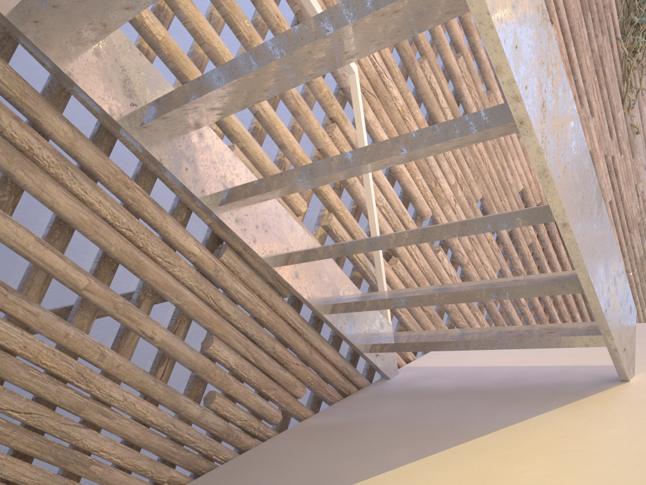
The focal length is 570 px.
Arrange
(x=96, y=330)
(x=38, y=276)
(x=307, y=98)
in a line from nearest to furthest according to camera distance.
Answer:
(x=38, y=276), (x=307, y=98), (x=96, y=330)

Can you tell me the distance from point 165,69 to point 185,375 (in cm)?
137

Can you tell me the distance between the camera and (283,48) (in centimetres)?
73

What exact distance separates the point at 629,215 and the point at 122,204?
9.83ft

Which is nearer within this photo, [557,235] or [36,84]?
[557,235]

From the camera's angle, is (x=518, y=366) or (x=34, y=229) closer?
(x=518, y=366)

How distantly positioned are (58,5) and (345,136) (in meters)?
0.68

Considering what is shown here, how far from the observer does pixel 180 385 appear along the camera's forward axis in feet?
9.33

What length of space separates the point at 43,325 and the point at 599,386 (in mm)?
914

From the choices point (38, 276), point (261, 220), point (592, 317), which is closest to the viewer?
point (38, 276)

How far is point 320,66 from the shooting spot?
81cm

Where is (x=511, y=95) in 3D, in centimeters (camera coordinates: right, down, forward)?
(19, -13, 67)

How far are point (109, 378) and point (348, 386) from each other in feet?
1.81

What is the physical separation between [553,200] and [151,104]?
0.53 metres

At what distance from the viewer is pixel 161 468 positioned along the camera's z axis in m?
0.87

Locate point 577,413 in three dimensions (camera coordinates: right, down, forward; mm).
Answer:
(415, 259, 896)

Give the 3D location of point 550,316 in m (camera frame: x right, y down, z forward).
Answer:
(0.92, 0.28, 2.37)

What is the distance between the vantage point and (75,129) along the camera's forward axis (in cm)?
89

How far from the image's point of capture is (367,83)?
145cm

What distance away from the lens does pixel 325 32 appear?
697mm

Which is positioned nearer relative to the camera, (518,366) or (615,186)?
(518,366)

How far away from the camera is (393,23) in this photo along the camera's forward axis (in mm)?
707

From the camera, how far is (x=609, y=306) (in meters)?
0.91
